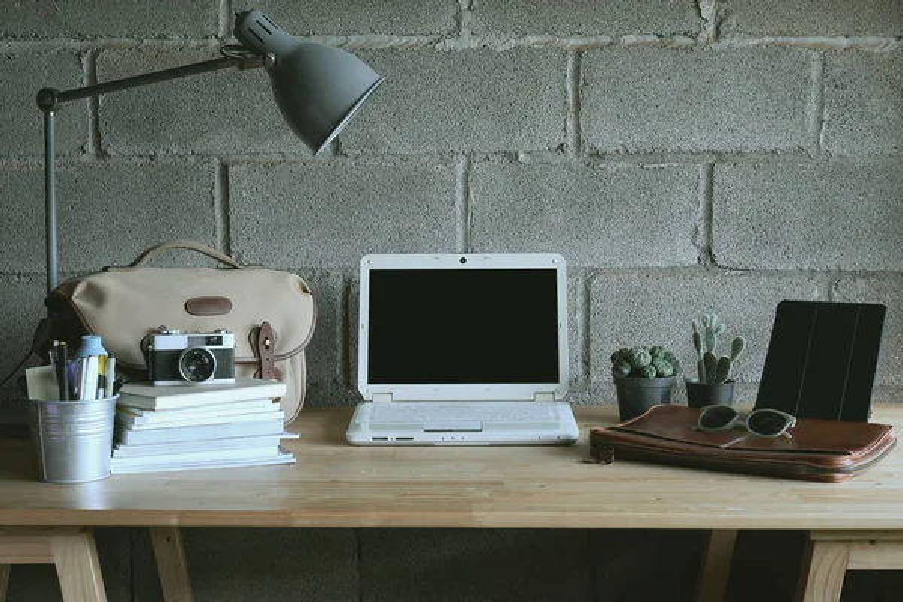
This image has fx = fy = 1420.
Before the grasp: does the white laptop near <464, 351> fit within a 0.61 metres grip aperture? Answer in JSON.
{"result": true}
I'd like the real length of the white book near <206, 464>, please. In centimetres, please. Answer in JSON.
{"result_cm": 23.3}
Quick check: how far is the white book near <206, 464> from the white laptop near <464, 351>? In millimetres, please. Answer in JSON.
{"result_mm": 429}
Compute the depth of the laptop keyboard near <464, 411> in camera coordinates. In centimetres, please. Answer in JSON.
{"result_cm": 195.8}
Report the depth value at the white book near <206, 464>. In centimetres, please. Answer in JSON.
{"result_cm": 176.9}
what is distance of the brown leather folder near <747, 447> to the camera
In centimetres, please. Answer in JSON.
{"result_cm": 173.6}
